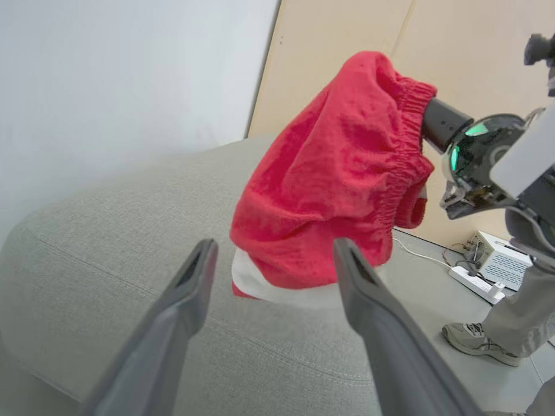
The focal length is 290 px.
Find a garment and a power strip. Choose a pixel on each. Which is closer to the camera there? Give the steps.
Garment: pixel (337, 176), depth ≈ 15.7 cm
Power strip: pixel (472, 280), depth ≈ 130.6 cm
Comparison: 15.7 < 130.6
Closer to the camera: garment
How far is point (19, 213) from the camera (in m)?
0.582
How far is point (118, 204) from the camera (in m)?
0.411
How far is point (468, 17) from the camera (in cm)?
116.7
